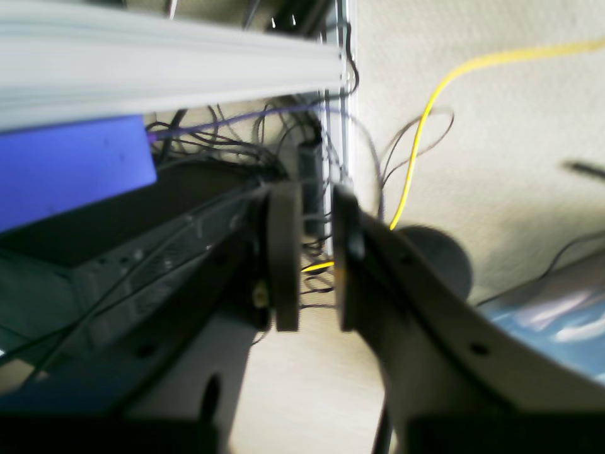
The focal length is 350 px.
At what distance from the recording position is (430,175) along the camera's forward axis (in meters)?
0.651

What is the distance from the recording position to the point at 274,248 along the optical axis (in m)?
0.089

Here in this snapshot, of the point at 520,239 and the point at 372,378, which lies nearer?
the point at 520,239

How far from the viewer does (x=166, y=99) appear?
0.799ft

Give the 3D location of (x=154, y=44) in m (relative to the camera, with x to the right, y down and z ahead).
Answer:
(-0.098, -0.121, 0.232)

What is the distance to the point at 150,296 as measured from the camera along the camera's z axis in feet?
1.672

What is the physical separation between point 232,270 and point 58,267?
0.438 meters

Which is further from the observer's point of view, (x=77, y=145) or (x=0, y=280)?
(x=0, y=280)

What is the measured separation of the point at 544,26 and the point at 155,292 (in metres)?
0.703

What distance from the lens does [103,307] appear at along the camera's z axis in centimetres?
44.7

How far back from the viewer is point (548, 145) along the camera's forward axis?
0.557m

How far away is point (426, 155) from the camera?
2.095 feet

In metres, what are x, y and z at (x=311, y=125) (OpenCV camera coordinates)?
(0.019, -0.205, 0.698)

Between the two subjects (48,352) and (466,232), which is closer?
(48,352)

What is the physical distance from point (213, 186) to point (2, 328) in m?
0.397

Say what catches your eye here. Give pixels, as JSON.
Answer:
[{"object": "yellow cable", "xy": [418, 145]}]

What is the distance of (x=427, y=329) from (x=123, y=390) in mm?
49

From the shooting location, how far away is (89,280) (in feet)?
1.406
